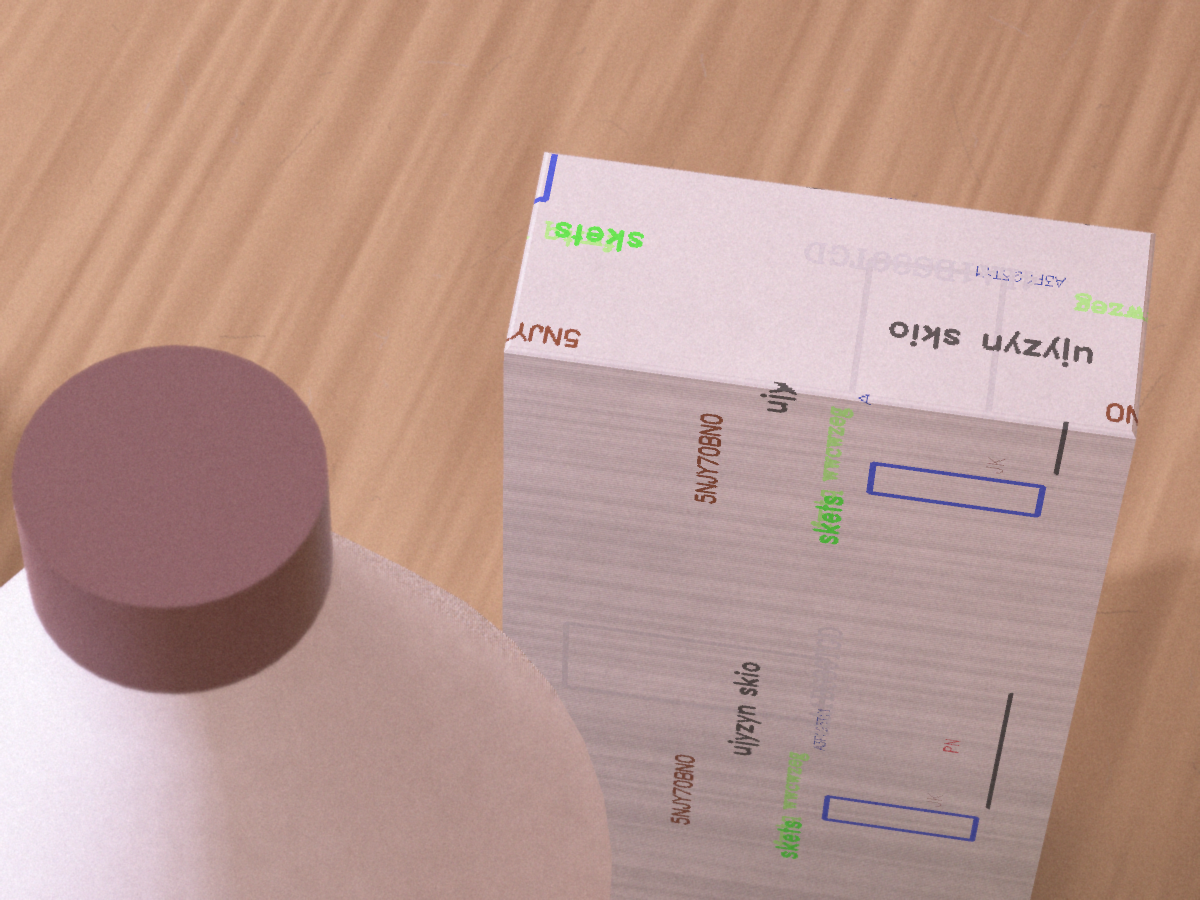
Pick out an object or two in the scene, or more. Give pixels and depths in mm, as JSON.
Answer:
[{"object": "box", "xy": [814, 520], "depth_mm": 607}]

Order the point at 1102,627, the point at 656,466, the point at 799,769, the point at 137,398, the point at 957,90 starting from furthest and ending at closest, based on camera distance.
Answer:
the point at 957,90
the point at 1102,627
the point at 799,769
the point at 656,466
the point at 137,398

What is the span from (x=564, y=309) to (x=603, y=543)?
1.90 inches

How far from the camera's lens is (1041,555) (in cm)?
60.6

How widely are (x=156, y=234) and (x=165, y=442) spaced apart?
406 millimetres

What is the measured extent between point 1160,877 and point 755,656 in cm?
11.9

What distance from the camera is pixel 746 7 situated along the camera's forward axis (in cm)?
83.2

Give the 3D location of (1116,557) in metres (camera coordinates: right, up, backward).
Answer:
(0.095, -0.020, -0.761)

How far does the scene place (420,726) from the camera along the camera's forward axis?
0.426m

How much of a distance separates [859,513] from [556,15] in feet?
0.820

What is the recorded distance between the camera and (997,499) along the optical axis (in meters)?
0.596

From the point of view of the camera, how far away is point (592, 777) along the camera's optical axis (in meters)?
0.465

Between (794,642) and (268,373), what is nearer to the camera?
(268,373)

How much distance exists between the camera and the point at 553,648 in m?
0.648

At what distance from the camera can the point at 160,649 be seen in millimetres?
392

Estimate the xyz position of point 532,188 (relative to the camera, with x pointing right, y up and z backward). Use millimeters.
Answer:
(-13, 51, -806)

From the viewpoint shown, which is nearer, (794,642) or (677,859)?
(794,642)

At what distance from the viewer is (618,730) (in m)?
0.666
